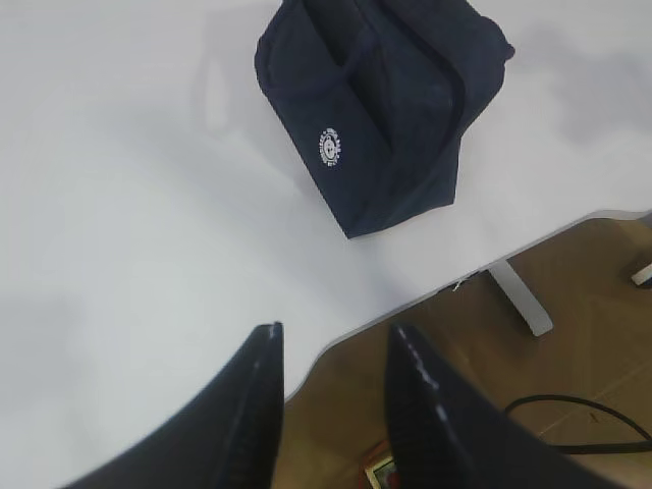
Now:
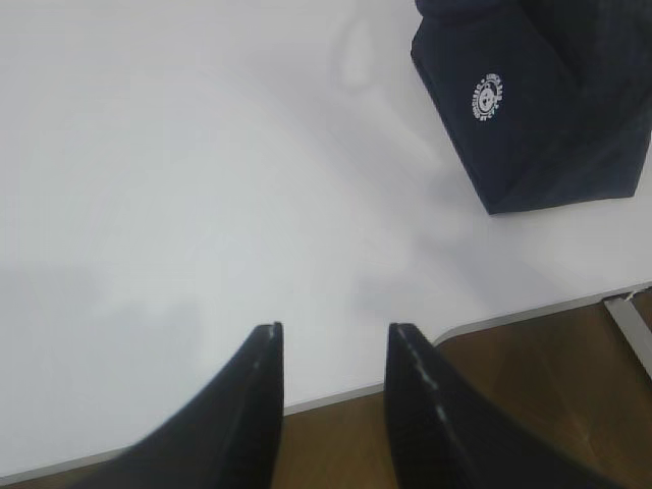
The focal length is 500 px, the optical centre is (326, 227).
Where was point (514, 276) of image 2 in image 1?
[373, 286]
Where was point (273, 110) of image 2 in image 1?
[144, 166]
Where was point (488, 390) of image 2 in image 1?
[364, 385]
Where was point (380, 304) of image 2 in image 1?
hidden
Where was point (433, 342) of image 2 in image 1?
[318, 356]
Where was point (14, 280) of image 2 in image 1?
out of view
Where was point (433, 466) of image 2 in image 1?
on the gripper
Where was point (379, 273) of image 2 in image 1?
[266, 306]
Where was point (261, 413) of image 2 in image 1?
on the gripper
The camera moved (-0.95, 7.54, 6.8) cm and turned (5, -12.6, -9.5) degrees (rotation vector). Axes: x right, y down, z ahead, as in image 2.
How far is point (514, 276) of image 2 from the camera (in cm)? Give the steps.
In image 1: (373, 286)
Lens distortion: small
With the camera's turn undone = (373, 286) rotated by (-5, 12.6, 9.5) degrees = (474, 351)
Parallax in y = 351 - 276 = 75 px
Pixels from centre = 351 - 227 = 124 px
Depth = (focal length * move down - pixels from centre * move ahead) / parallax = (500 * 7.54 - 124 * 6.8) / 75 = (3770 - 843.2) / 75 = 2926.8 / 75 = 39.0 cm
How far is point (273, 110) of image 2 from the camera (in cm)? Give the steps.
In image 1: (144, 166)
Lens distortion: small
With the camera's turn undone = (144, 166) rotated by (-5, 12.6, 9.5) degrees = (270, 193)
Parallax in y = 193 - 110 = 83 px
Pixels from centre = 193 - 227 = -34 px
Depth = (focal length * move down - pixels from centre * move ahead) / parallax = (500 * 7.54 - (-34) * 6.8) / 83 = (3770 - (-231.2)) / 83 = 4001.2 / 83 = 48.2 cm
